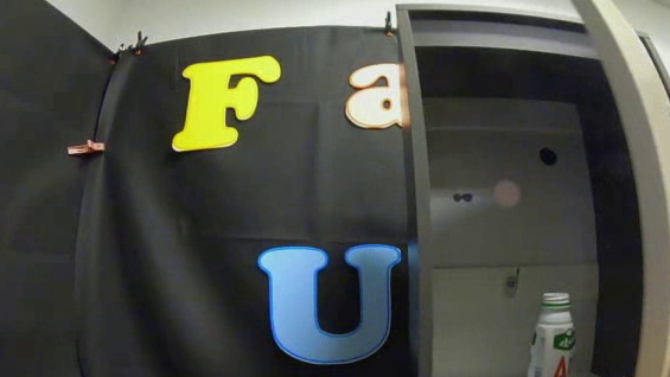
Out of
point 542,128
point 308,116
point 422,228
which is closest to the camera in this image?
point 422,228

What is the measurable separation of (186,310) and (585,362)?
2.983ft

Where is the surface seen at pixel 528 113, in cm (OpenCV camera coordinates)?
(40.5, -19.9, 72.4)

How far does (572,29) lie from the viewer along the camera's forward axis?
47.1 centimetres

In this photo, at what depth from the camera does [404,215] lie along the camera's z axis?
86.4 centimetres

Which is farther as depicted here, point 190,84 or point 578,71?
point 190,84

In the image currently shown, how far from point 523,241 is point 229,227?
2.129ft

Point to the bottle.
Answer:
(552, 357)

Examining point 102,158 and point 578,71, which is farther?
point 102,158

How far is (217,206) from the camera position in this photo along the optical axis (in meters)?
0.89

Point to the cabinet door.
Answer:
(652, 218)

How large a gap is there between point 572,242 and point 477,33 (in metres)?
0.48

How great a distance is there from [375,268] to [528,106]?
1.753ft

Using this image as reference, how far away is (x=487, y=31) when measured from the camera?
0.49m

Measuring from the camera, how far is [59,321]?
2.296 feet

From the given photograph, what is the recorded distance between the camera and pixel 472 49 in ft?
1.62

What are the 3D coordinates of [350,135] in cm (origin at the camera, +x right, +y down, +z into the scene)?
(3.8, -15.0, 93.6)

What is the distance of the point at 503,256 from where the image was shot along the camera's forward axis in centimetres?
65.0

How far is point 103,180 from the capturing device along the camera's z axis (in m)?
0.90
